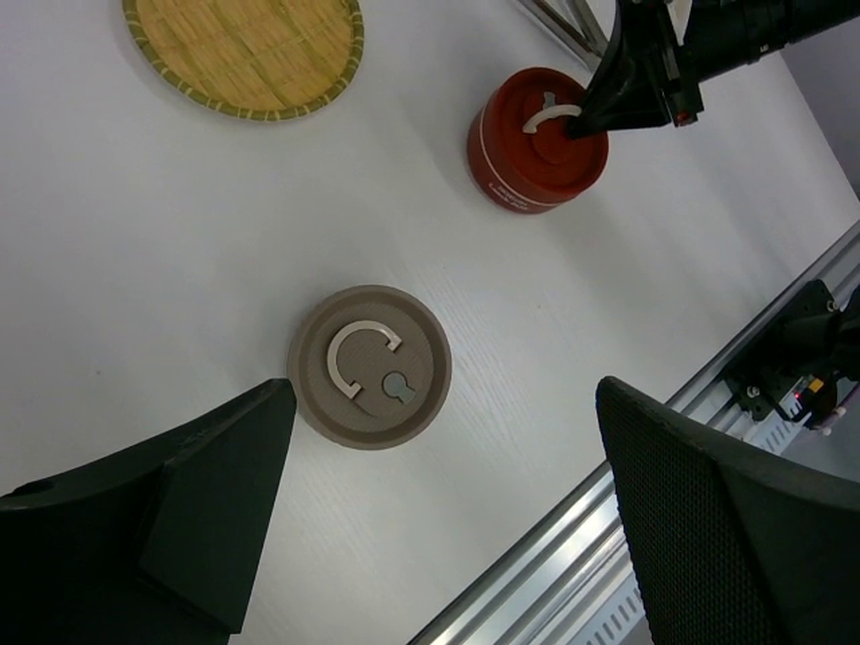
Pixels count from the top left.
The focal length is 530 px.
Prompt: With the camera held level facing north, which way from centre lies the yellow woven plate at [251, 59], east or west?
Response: west

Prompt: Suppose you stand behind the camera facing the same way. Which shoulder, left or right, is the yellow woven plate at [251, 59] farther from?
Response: right

